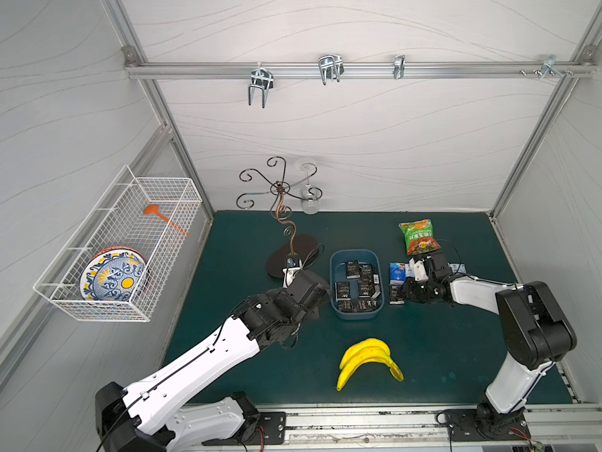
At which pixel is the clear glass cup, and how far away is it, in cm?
(310, 205), 101.4 cm
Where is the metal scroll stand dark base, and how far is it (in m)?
(300, 252), 1.089 m
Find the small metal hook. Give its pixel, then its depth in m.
(398, 71), 0.793 m
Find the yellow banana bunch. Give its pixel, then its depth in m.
(371, 349), 0.821 m
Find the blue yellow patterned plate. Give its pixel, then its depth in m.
(116, 273), 0.637 m
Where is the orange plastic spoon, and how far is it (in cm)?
(153, 208), 81.1 cm
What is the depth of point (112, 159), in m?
0.729
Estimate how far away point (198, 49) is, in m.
0.807
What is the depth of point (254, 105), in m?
0.757
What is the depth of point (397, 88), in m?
0.885
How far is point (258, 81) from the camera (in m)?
0.799
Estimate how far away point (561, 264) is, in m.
0.787
